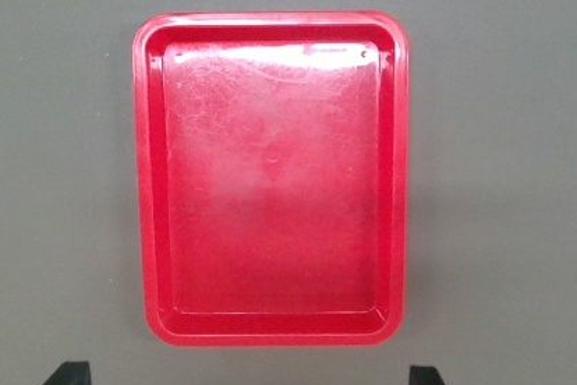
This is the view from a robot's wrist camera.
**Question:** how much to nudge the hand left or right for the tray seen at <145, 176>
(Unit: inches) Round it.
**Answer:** 5 in to the left

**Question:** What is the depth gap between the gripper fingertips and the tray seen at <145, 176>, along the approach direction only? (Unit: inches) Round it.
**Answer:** 15 in

